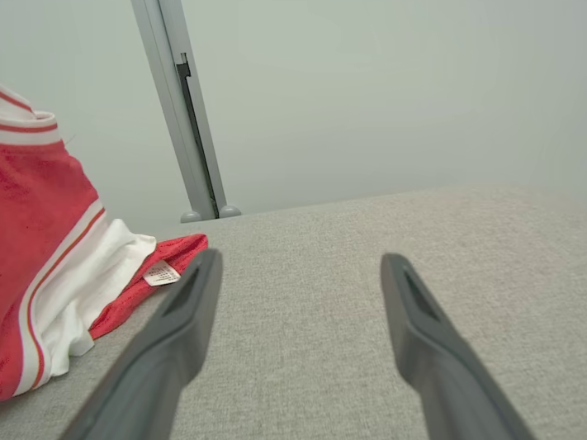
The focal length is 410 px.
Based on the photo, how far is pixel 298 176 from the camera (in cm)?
71.4

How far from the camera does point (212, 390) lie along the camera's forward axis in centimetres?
22.3

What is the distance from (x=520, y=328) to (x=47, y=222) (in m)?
0.308

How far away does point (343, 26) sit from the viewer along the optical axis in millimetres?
606

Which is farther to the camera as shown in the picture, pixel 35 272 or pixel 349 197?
pixel 349 197

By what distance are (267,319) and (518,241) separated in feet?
0.707

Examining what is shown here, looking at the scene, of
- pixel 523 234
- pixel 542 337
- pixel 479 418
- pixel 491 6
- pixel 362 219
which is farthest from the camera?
pixel 491 6

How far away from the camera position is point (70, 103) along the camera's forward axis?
2.130 feet

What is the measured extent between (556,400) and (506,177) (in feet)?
1.958

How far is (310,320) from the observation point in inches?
10.43

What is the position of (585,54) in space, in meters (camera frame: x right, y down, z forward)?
(0.457, -0.259, 0.617)

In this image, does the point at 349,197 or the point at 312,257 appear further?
the point at 349,197

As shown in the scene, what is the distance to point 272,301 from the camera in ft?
0.940

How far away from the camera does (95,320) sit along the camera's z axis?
28.1 centimetres

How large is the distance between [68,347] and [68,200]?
0.100m

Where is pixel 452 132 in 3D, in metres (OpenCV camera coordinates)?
(0.266, -0.147, 0.677)

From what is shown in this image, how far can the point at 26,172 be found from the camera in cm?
25.4

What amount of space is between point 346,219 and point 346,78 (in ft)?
1.075

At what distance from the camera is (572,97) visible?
648mm

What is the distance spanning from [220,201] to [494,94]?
1.631 feet

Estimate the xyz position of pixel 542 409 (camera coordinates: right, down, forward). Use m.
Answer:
(0.126, 0.095, 0.193)

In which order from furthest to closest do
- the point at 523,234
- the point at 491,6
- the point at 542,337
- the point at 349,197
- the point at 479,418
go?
1. the point at 349,197
2. the point at 491,6
3. the point at 523,234
4. the point at 542,337
5. the point at 479,418

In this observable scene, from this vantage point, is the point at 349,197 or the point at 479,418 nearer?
the point at 479,418
